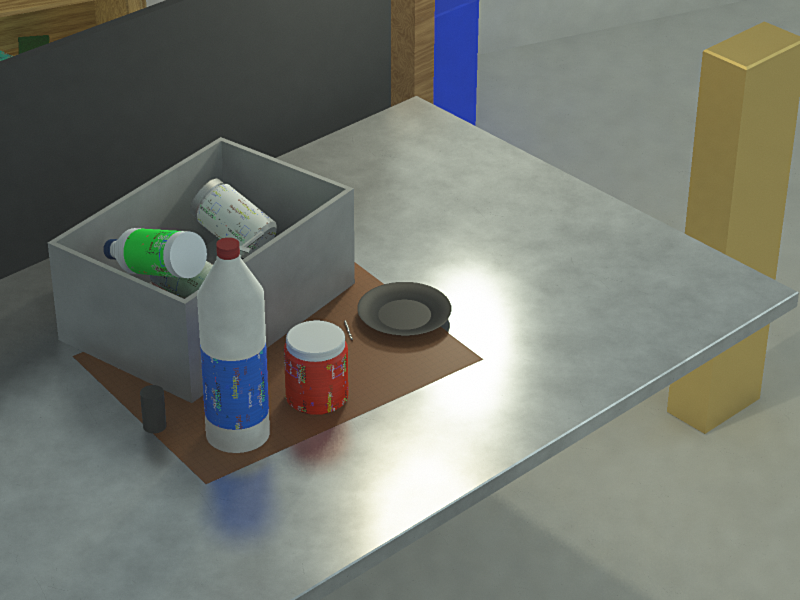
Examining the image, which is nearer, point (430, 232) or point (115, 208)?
point (115, 208)

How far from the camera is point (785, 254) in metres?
4.79

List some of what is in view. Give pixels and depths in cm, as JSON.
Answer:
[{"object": "jar", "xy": [231, 215], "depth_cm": 296.7}, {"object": "bottle", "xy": [158, 252], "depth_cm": 276.7}]

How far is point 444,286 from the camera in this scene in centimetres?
305.5

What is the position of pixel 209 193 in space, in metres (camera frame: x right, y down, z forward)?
(-0.286, -0.160, 2.984)

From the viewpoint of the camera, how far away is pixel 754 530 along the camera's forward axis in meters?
3.95

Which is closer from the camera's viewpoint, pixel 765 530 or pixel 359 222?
pixel 359 222

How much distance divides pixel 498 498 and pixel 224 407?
4.748 ft

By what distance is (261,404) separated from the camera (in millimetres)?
2692

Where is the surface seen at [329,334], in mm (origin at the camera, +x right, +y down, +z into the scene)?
(-98, 48, 2761)

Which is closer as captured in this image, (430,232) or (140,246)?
(140,246)

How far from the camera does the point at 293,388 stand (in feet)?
9.08

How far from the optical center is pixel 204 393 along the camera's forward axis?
2.69m

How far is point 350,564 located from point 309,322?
15.88 inches

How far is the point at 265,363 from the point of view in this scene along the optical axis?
2.67m

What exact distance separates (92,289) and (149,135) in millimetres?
511

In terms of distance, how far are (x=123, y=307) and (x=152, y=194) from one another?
25.2 centimetres

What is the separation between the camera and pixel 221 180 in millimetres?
3118
